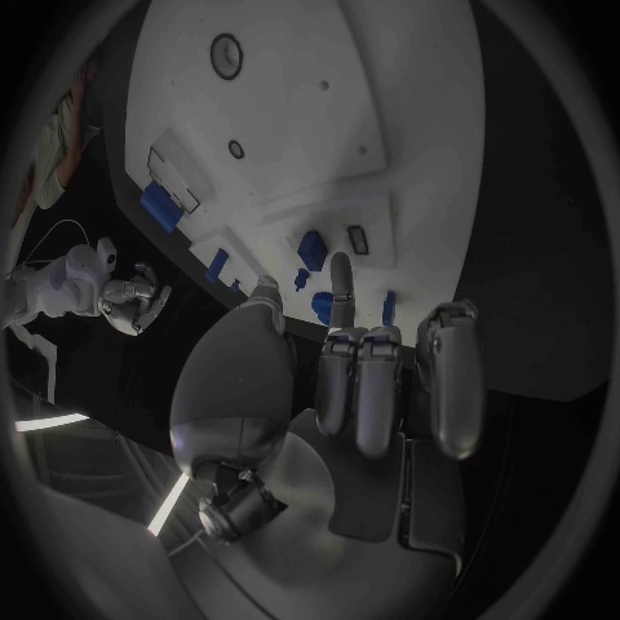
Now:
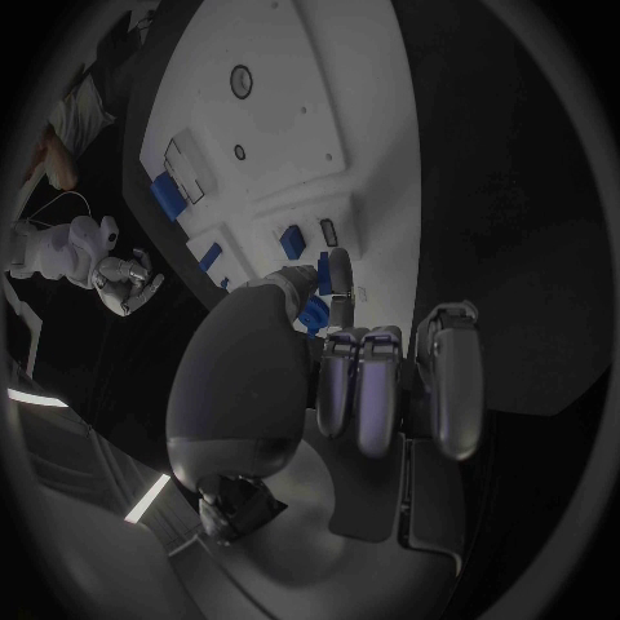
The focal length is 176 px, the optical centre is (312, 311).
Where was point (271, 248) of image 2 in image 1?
[286, 253]
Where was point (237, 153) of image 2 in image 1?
[232, 150]
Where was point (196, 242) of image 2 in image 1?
[200, 248]
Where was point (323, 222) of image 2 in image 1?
[351, 229]
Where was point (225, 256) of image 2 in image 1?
[233, 261]
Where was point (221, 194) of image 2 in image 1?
[220, 198]
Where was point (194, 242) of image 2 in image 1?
[198, 247]
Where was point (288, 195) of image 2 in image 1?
[304, 195]
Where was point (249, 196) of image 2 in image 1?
[255, 200]
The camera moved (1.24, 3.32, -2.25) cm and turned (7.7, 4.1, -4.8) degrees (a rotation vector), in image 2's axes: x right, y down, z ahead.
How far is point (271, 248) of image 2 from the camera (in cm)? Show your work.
In image 1: (286, 253)
Lens distortion: too large to triangulate
Depth by eye ≈ 19.7 cm
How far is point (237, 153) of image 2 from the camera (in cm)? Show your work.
In image 1: (232, 150)
Lens distortion: too large to triangulate
Depth by eye ≈ 12.4 cm
